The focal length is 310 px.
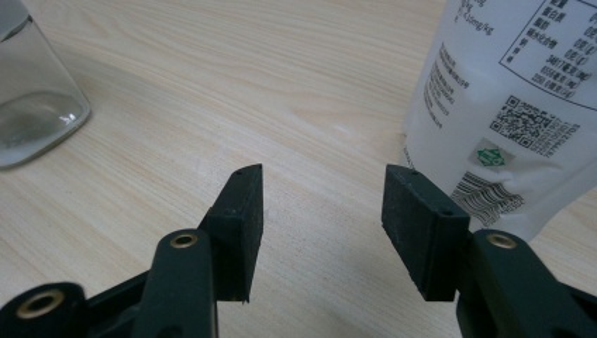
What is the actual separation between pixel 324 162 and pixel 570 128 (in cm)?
11.8

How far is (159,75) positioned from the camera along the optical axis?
24.5cm

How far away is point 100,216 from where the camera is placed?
165mm

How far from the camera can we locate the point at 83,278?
14.4 centimetres

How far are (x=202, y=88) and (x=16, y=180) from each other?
12.8 cm

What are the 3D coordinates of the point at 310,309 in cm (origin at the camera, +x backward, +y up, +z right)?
(-13.6, -6.3, 0.5)

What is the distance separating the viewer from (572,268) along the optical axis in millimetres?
149

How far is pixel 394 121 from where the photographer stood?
21.2 centimetres

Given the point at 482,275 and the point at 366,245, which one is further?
the point at 366,245

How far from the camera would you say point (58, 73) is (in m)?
0.21

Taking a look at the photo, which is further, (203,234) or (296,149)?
(296,149)

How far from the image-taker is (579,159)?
97 millimetres

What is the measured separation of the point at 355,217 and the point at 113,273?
123 millimetres

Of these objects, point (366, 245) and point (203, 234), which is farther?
point (366, 245)

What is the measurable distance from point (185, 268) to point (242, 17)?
30.2 centimetres

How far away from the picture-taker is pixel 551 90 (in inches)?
3.58

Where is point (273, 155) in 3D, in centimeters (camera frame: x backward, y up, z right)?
(-19.3, 0.8, -1.5)
